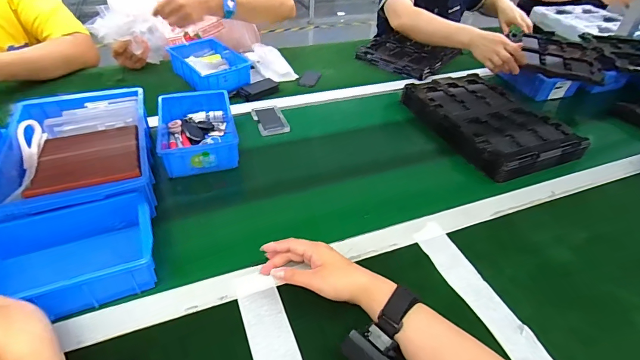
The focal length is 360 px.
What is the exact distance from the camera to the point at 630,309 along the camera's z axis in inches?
19.73

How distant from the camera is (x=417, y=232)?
559 mm

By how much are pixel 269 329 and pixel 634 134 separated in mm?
1052

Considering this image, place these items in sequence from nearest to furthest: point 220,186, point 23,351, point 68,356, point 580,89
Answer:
point 23,351 < point 68,356 < point 220,186 < point 580,89

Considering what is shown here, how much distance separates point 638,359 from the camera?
1.506ft

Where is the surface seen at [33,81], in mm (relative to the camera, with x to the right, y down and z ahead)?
(-676, -231, 853)

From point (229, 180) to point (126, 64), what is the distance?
0.494 metres

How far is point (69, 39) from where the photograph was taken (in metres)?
0.901

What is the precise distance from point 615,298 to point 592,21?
5.377 feet

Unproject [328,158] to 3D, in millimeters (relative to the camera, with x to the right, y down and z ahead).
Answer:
(16, -45, 740)

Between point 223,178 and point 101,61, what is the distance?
1.974 feet

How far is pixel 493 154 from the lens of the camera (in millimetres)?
703

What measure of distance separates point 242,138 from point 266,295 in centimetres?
36.5

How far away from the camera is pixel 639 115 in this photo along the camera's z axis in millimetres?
966

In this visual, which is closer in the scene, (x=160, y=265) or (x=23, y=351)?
(x=23, y=351)

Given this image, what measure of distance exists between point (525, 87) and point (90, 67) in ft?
3.848

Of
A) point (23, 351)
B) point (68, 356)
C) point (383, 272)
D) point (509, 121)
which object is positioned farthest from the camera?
point (509, 121)

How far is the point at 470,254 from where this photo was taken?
56.0cm

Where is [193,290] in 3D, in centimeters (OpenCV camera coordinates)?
(-16.7, 14.6, 47.8)

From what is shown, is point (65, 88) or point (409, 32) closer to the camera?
point (65, 88)

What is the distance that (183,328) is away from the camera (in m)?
0.431

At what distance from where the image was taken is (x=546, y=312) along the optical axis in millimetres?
512

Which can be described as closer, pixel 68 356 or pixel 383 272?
pixel 68 356
